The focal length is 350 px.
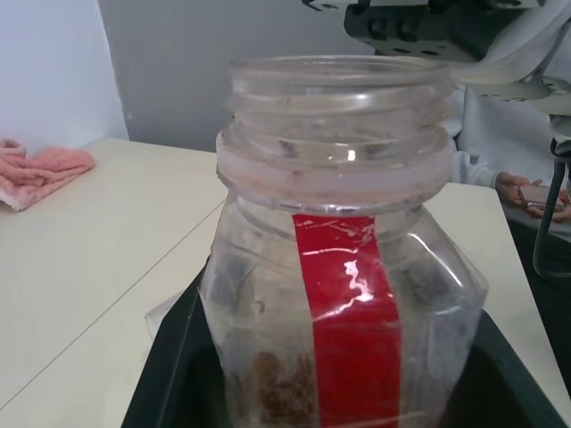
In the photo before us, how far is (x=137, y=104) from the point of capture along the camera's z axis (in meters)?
0.779

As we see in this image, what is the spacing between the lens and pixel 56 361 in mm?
288

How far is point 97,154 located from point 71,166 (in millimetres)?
129

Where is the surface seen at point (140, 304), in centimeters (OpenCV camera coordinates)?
(-14.2, 8.6, 34.4)

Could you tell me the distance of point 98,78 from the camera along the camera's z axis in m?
0.744

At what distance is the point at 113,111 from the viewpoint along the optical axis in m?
0.791

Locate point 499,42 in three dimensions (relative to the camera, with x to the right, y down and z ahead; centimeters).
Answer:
(8.7, -7.1, 14.0)

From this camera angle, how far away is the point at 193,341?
61mm

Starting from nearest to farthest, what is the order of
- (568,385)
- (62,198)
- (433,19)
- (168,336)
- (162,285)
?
(168,336), (433,19), (568,385), (162,285), (62,198)

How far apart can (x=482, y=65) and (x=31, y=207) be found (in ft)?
1.933

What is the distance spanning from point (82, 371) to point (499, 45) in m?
0.348

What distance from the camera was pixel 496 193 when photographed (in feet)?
1.936

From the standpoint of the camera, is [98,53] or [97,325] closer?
[97,325]

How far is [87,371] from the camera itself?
0.281 metres

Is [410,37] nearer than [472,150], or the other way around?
[410,37]

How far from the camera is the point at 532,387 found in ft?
0.193

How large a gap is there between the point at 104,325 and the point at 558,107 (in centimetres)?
37.6

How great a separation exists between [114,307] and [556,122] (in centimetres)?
38.2

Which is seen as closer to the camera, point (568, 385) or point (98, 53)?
point (568, 385)

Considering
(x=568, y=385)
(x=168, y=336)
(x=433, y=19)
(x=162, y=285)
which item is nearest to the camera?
(x=168, y=336)

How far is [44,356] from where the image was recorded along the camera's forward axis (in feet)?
0.962

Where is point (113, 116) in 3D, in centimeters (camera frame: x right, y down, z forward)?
(-39.0, -23.1, 79.5)
